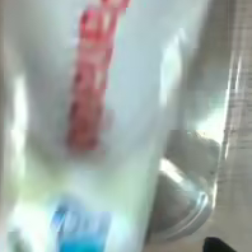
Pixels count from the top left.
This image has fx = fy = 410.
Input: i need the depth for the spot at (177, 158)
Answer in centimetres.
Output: 16.8 cm
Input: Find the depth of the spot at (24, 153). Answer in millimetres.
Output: 111 mm
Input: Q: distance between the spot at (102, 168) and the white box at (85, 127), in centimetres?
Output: 1.3 cm
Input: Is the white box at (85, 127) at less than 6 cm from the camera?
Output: No
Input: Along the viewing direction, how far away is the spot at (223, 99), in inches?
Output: 6.3 in
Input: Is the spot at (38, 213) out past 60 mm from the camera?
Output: Yes
